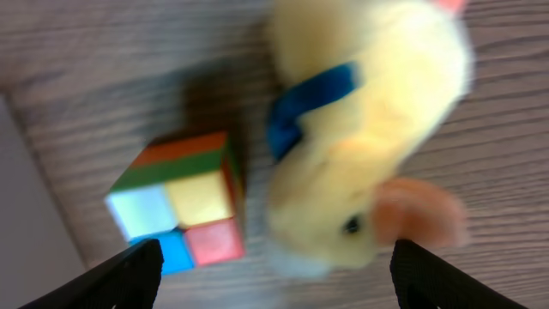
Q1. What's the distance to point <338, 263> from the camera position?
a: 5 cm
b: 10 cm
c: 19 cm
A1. b

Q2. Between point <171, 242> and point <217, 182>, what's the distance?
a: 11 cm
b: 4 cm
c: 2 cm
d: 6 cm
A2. b

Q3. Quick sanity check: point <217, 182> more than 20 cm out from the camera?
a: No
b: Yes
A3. a

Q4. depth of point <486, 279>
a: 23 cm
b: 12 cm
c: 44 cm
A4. a

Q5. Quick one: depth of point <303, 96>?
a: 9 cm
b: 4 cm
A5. a

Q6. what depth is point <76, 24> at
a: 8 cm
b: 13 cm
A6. b

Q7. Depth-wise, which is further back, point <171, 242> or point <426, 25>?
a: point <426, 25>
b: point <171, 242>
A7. b

